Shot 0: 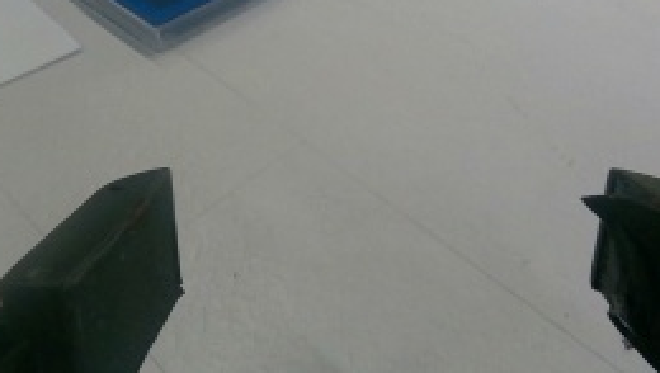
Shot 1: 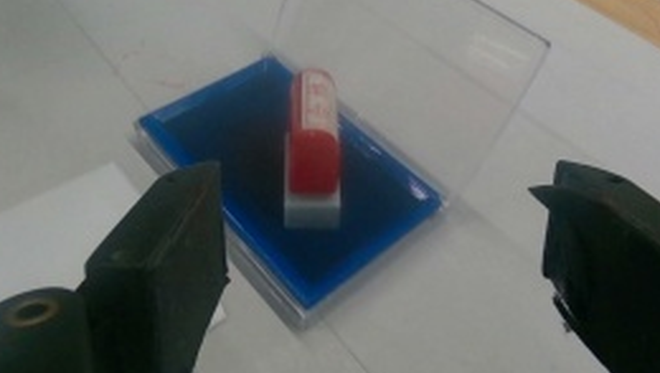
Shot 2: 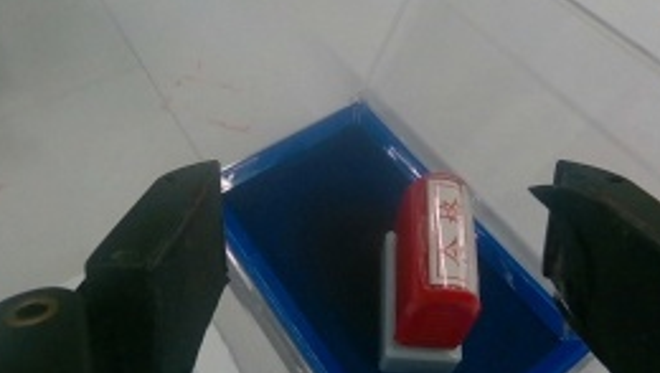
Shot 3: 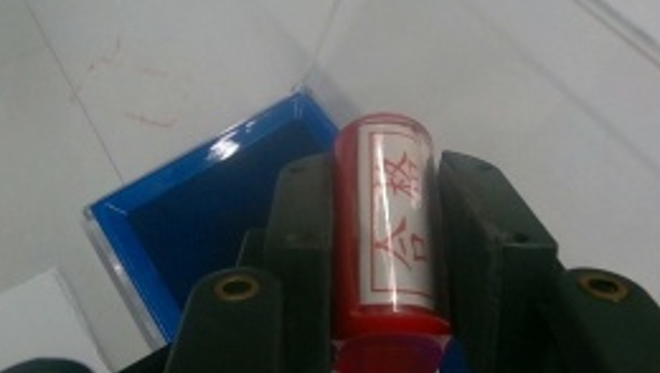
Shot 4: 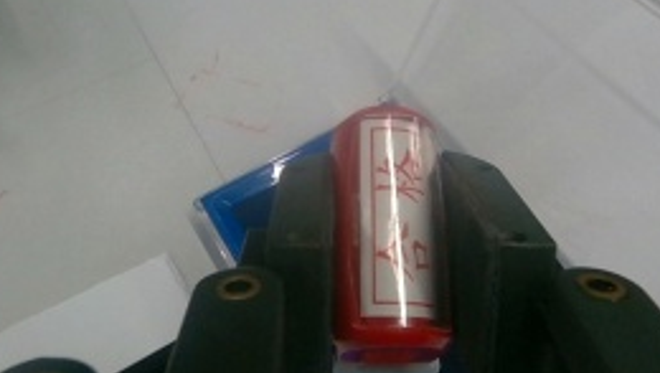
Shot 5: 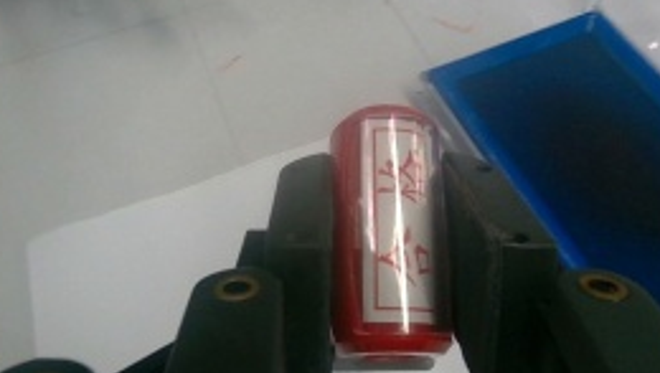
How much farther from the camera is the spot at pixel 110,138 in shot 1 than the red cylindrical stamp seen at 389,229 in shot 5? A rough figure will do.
0.20 m
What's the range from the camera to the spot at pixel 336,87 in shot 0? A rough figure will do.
roughly 0.24 m
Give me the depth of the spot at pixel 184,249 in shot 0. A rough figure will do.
roughly 0.18 m
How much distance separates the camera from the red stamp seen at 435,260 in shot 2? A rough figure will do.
roughly 0.14 m
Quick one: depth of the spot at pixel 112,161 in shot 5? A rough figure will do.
roughly 0.22 m
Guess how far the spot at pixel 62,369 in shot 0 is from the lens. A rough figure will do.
roughly 0.07 m
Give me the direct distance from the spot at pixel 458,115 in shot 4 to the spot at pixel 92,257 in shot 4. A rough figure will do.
roughly 0.15 m
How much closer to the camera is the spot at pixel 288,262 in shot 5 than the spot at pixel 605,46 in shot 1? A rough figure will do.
0.29 m
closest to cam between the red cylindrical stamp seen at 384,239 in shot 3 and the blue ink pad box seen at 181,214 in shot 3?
the red cylindrical stamp
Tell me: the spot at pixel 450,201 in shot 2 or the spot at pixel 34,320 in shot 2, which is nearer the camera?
the spot at pixel 34,320 in shot 2
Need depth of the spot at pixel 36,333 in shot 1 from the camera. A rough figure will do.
roughly 0.06 m
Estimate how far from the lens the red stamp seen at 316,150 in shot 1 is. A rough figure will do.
roughly 0.21 m
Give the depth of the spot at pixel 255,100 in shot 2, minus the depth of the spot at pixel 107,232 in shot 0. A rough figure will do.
0.19 m
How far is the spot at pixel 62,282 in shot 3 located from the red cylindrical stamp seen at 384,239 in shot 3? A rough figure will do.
roughly 0.14 m
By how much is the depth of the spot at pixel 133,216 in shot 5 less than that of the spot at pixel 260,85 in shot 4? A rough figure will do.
0.04 m
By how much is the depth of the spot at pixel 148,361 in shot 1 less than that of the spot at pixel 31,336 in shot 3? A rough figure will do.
0.10 m
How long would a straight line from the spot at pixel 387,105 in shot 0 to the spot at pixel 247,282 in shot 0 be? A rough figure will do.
roughly 0.10 m
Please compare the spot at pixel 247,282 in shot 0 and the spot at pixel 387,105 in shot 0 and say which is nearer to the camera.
the spot at pixel 247,282 in shot 0
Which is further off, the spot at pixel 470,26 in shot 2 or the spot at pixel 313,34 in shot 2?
the spot at pixel 313,34 in shot 2
